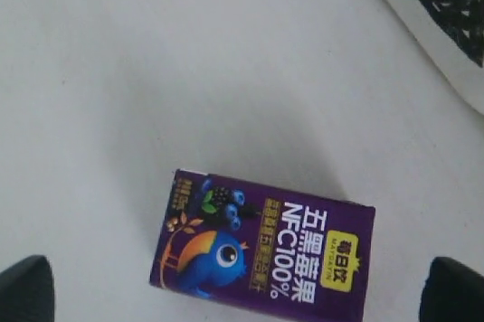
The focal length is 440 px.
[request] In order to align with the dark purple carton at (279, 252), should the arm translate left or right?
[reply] right
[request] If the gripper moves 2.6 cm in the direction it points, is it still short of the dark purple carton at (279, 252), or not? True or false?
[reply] true
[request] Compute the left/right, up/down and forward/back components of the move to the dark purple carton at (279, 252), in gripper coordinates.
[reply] right: 1.5 cm, down: 2.5 cm, forward: 5.8 cm
